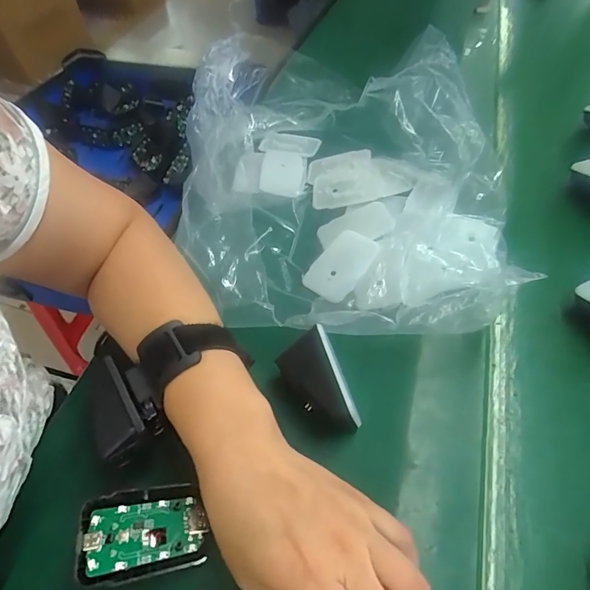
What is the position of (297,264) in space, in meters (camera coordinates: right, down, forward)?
(0.002, -0.027, 0.372)

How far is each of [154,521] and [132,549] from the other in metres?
0.017

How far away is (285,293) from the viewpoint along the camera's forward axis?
35.2 centimetres

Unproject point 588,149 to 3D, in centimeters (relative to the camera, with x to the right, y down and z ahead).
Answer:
(33.2, -16.5, 46.3)

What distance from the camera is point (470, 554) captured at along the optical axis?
0.769ft

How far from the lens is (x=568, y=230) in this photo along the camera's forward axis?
0.416m

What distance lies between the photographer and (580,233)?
41.1cm

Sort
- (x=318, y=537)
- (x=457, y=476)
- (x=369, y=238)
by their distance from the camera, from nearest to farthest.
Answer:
(x=318, y=537)
(x=457, y=476)
(x=369, y=238)

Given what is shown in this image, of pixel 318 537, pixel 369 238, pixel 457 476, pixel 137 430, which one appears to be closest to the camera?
pixel 318 537

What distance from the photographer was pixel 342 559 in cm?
18.5

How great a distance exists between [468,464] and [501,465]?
0.076 ft

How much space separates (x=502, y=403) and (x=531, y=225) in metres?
0.232

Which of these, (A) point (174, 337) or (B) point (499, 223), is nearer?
(A) point (174, 337)

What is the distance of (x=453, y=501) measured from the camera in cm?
25.4

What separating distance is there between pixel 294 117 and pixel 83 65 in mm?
670

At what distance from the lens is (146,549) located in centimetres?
22.6

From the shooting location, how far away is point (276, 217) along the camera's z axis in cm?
39.5

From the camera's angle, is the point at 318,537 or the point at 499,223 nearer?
the point at 318,537

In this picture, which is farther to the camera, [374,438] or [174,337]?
[374,438]

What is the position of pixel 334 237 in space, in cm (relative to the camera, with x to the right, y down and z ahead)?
(3.7, -5.4, 38.4)

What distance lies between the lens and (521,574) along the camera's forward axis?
0.774 feet

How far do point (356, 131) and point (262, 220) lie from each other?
157 mm

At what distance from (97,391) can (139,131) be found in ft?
2.113
